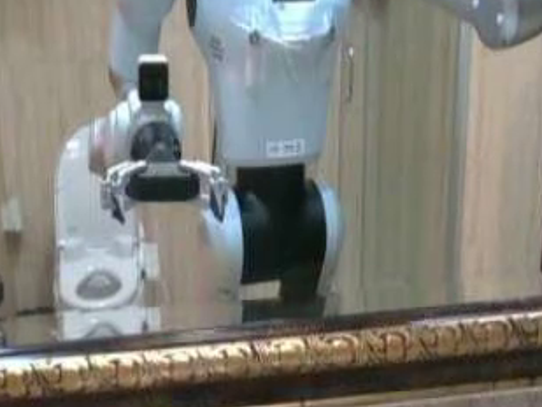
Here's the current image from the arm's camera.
depth check: the surface at [283, 4] vs the surface at [79, 35], which is farther
A) the surface at [79, 35]
B) the surface at [283, 4]
Answer: A) the surface at [79, 35]
What is the distance between the surface at [504, 372] and the surface at [283, 4], measured point to point?
A) 0.40 m
B) 0.29 m
Answer: B) 0.29 m
Let me know the depth of the surface at [295, 134].
A) 0.32 m
B) 0.53 m
C) 0.19 m
Answer: B) 0.53 m
Along the viewing direction, how far away is the surface at [292, 39]?
A) 1.97 m
B) 0.51 m
C) 0.26 m
D) 1.00 m
Answer: B) 0.51 m
Estimate the distance between the camera and the surface at [221, 355].
A) 0.54 m
B) 0.32 m
C) 0.90 m
Answer: B) 0.32 m
Out of the surface at [228, 95] and the surface at [504, 372], which one is the farther away?
A) the surface at [504, 372]
B) the surface at [228, 95]
Answer: B) the surface at [228, 95]
